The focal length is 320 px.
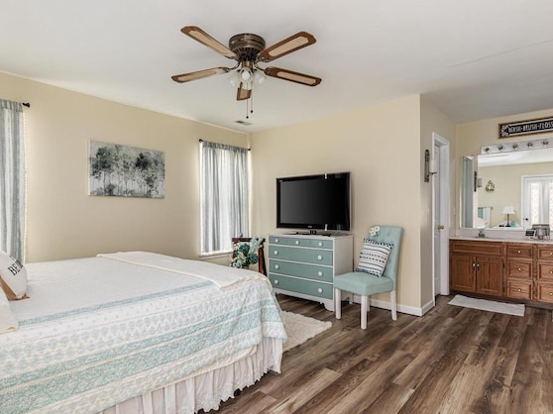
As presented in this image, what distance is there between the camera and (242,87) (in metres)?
2.56

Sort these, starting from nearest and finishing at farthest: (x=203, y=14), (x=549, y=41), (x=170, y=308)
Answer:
(x=170, y=308) → (x=203, y=14) → (x=549, y=41)

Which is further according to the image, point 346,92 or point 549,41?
point 346,92

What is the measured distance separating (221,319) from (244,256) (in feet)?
8.71

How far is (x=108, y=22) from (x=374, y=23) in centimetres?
188

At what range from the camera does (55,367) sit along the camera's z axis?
1.32 m

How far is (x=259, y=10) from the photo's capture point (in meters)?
2.13

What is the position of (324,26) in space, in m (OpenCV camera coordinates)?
(0.34, -1.30, 2.35)

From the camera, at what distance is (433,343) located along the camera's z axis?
306cm

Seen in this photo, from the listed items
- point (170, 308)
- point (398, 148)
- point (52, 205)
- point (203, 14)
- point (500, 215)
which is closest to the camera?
point (170, 308)

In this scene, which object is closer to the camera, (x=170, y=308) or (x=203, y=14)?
(x=170, y=308)

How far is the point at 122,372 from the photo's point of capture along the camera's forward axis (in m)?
1.52

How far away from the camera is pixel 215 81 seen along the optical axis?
332 cm

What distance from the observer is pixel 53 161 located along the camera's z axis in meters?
3.34

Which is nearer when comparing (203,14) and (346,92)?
(203,14)

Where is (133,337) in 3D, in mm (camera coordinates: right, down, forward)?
(-721, 656, 1571)

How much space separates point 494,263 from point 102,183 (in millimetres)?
5196

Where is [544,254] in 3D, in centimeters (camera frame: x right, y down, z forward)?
(336, 59, 419)

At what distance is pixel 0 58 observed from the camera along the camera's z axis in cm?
273

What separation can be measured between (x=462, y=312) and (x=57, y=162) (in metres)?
4.98

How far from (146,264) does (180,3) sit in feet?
6.46

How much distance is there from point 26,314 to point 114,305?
37 cm

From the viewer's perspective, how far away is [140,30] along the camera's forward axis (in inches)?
92.1
